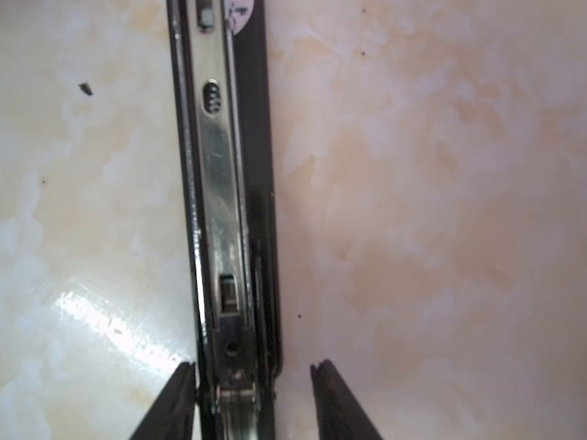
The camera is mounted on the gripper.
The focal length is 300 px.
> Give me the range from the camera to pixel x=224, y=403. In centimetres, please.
9.5
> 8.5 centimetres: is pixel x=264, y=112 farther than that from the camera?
Yep
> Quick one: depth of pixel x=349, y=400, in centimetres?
7.9
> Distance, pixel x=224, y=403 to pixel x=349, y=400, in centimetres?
4.2
